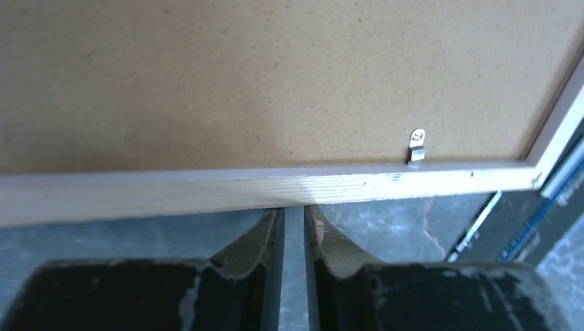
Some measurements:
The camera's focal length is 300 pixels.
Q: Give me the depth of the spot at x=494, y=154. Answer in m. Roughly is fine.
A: 0.18 m
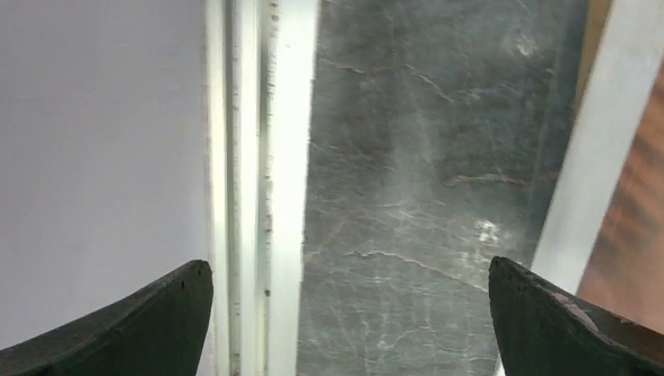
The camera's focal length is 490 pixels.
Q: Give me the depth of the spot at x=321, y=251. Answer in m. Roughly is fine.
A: 0.20 m
